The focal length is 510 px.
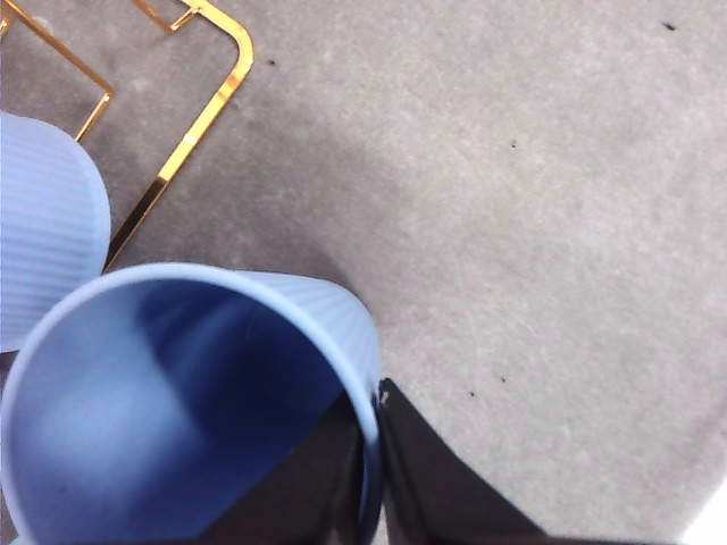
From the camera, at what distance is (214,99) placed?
0.22m

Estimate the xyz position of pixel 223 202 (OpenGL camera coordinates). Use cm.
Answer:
(-6.4, 3.0, -22.4)

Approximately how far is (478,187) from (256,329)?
108 millimetres

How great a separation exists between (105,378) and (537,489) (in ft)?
0.58

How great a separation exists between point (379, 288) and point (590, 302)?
88mm

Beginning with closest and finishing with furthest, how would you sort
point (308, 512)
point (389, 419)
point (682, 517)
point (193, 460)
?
point (308, 512)
point (389, 419)
point (193, 460)
point (682, 517)

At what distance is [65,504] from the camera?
97 millimetres

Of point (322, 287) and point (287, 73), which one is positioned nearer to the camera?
point (322, 287)

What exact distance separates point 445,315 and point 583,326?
5.7cm

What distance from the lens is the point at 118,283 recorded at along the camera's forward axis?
0.09 meters

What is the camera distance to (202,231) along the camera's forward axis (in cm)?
22.4

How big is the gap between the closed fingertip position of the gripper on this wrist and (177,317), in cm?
5.5

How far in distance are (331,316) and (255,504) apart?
0.137 ft

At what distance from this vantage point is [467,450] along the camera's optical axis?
217 millimetres

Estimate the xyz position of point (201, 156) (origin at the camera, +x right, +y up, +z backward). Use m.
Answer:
(-0.074, 0.051, -0.224)

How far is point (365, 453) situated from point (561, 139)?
170 mm

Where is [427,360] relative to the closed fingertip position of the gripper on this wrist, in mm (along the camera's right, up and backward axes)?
(23, -8, -95)

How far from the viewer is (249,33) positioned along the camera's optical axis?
0.22 meters

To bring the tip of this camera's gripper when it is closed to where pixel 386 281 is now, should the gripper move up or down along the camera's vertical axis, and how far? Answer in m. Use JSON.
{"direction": "up", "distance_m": 0.026}

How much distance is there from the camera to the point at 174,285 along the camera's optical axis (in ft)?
0.36

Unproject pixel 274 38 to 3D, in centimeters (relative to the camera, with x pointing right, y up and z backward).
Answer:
(-4.2, 10.2, -22.4)

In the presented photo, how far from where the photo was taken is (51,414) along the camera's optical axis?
0.324 ft

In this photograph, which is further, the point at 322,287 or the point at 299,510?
the point at 322,287

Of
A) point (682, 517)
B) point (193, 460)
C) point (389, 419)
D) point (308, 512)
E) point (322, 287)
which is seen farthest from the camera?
point (682, 517)

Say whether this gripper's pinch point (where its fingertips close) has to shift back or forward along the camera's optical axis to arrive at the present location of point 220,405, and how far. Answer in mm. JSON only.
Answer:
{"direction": "forward", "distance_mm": 30}

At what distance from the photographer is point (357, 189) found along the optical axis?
221 mm

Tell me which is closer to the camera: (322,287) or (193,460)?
(193,460)
